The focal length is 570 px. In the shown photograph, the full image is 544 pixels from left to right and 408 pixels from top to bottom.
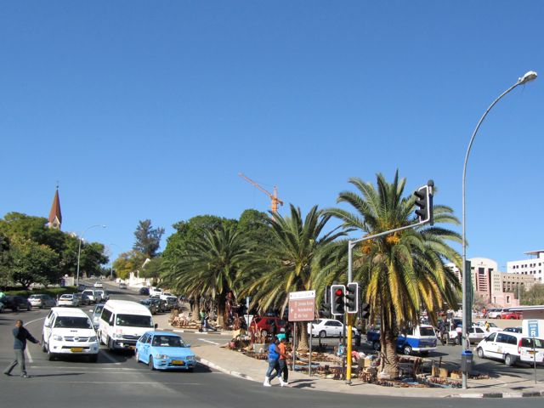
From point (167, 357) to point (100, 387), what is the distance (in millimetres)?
4957

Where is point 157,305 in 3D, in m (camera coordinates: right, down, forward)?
(-13.80, 12.26, 68.56)

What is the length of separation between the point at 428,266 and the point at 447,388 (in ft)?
15.7

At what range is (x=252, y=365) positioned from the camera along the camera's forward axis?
82.5 feet

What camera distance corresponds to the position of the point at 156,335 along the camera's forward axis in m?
22.8

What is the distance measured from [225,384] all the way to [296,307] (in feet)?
17.7

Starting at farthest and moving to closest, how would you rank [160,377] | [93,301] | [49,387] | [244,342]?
[93,301] → [244,342] → [160,377] → [49,387]

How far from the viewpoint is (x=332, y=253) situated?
25.1m

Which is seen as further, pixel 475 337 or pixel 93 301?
pixel 93 301

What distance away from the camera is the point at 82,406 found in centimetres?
1297

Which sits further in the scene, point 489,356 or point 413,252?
point 489,356

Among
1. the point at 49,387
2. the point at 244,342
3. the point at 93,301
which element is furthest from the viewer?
the point at 93,301

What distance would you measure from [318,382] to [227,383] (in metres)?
3.62

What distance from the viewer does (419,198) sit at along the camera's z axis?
17359mm

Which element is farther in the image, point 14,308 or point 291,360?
point 14,308

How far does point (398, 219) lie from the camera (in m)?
24.5

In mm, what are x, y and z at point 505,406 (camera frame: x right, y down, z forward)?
(6740, 5856, 16406)

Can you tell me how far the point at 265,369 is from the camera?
24094 millimetres

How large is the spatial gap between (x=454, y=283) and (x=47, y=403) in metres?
17.6

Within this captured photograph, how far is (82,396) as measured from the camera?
14.5 m

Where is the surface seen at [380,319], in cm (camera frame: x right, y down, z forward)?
(473, 503, 2480)

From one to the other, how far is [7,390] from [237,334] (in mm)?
19210

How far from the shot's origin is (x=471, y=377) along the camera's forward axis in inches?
991
